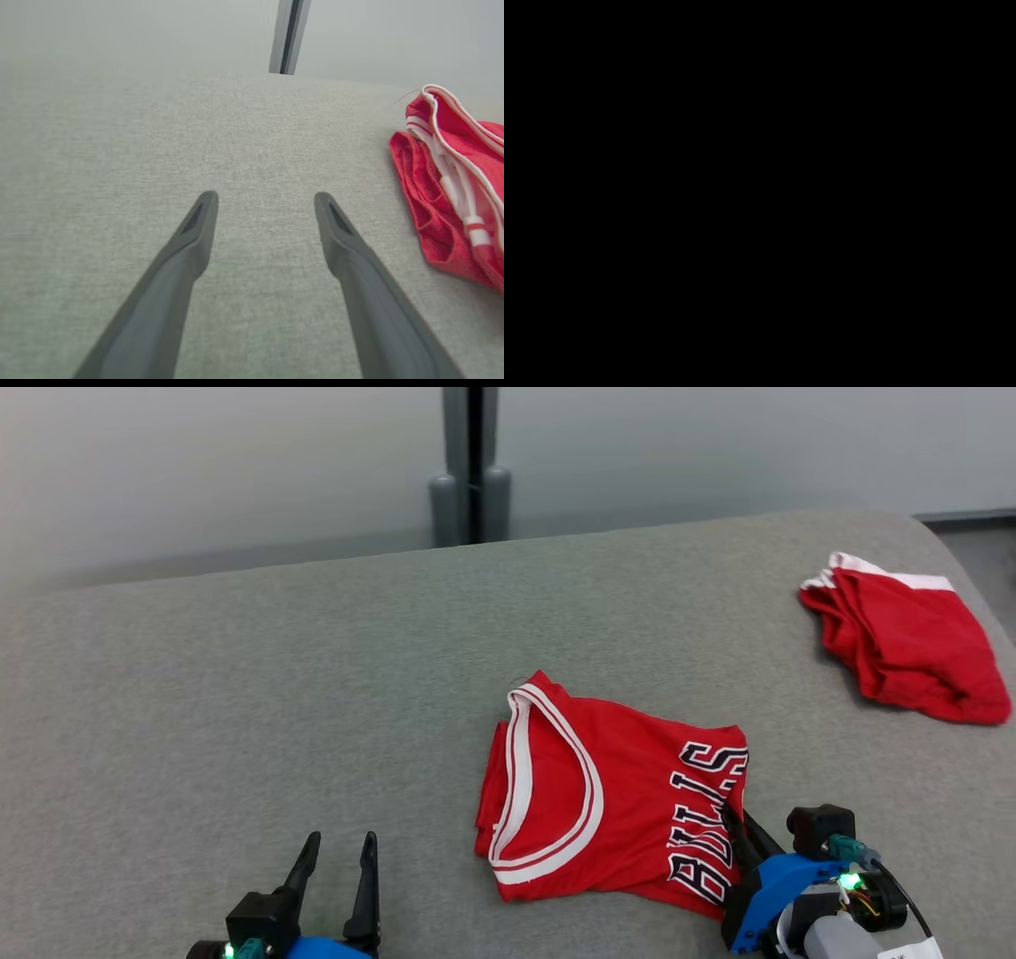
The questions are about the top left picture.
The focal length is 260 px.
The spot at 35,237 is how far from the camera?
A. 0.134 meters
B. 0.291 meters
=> A.
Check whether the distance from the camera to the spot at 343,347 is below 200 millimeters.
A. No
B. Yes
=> B.
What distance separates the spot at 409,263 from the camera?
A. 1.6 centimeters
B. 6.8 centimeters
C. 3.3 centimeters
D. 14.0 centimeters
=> D.
